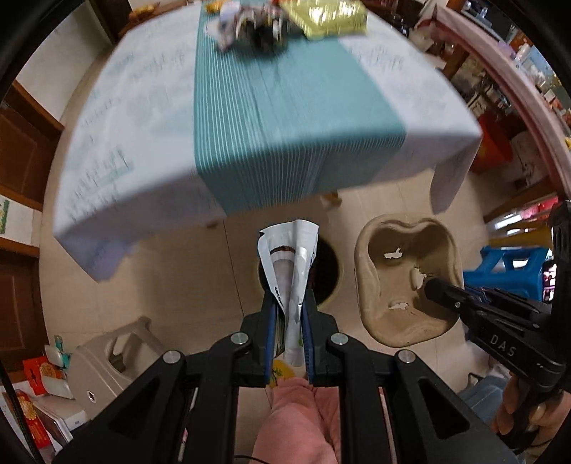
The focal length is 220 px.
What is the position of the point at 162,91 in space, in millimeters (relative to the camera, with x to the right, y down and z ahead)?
(-171, -210, 219)

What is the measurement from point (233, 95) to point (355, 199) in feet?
2.437

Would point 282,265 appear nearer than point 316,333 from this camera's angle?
No

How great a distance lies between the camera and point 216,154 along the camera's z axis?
0.197 metres

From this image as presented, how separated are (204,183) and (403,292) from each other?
222 millimetres

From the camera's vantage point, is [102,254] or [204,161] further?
[102,254]

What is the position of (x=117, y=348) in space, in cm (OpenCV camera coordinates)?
(-79.5, 50.8, 72.7)

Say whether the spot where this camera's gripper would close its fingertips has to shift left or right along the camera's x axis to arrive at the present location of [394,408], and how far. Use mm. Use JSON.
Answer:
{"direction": "right", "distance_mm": 36}

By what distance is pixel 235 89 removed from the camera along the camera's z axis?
0.216 m

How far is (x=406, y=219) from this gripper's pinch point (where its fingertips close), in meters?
0.118

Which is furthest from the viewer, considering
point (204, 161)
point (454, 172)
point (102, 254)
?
point (454, 172)

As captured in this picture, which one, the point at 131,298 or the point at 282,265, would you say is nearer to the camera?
the point at 282,265

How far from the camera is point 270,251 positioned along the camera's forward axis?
0.421 feet

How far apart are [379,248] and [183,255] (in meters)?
0.818

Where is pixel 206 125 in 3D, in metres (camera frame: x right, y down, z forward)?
(-0.085, -0.126, 0.204)

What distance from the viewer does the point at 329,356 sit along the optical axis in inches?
2.76

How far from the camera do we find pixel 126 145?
0.202 meters

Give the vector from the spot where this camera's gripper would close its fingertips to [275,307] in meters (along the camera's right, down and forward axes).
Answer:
(-0.004, -0.003, -0.027)

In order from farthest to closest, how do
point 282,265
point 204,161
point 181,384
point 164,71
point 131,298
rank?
1. point 131,298
2. point 164,71
3. point 204,161
4. point 282,265
5. point 181,384

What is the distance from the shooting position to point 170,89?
8.65 inches

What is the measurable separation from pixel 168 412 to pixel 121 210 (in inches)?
9.34

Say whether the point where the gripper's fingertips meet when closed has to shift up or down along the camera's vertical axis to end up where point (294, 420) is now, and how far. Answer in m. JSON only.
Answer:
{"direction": "down", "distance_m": 0.370}

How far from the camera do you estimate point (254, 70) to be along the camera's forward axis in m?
0.223

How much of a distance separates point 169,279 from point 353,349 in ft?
2.957

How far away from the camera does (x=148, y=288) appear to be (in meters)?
0.801

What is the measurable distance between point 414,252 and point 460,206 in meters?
1.108

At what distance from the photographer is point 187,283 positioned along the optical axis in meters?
0.808
